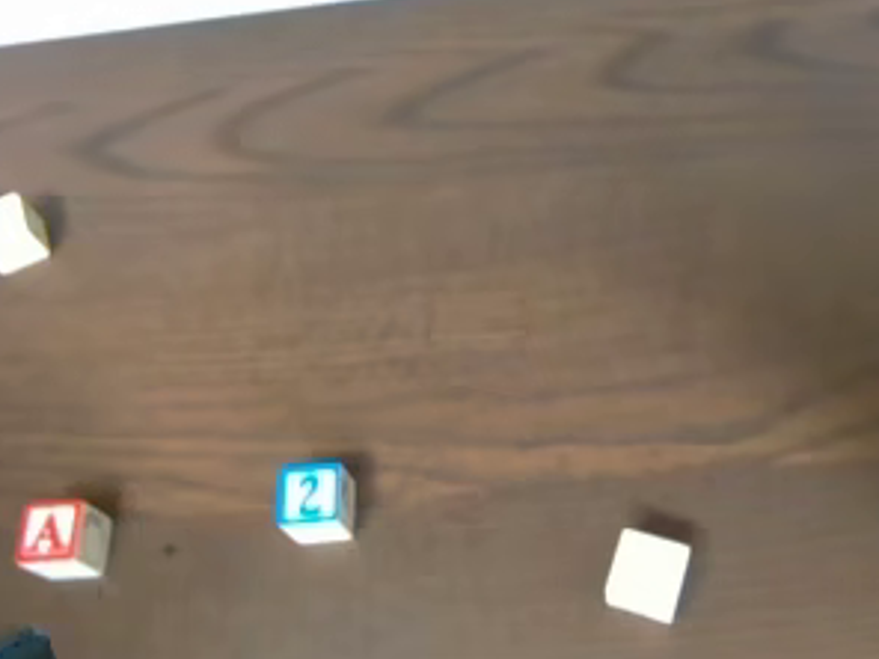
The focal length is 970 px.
Straight-line distance, the red-faced cube at <66, 526> to the blue-bordered block at <310, 485>: 0.120 m.
From the lens, the blue-bordered block at <310, 485> is about 0.453 m away.
The width across the blue-bordered block at <310, 485> works out to 0.036 m.
The red-faced cube at <66, 526> has a depth from the camera of 0.458 m.
